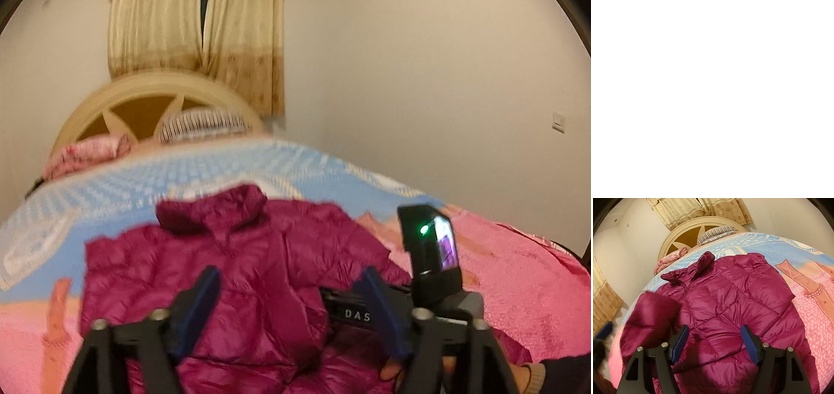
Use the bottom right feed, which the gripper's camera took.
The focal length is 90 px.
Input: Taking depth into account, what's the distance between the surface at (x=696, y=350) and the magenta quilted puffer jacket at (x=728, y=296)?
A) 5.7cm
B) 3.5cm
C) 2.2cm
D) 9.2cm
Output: D) 9.2cm
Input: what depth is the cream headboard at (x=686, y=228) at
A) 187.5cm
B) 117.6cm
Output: B) 117.6cm
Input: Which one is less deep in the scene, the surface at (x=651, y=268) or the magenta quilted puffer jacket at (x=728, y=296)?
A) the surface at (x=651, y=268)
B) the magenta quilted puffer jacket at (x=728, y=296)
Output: B) the magenta quilted puffer jacket at (x=728, y=296)
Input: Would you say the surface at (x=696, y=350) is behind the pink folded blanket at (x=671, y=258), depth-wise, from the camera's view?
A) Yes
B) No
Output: B) No
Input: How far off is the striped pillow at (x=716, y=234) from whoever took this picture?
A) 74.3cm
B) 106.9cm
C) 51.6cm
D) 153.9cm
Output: B) 106.9cm
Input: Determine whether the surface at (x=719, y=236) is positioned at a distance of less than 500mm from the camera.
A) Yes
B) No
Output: B) No
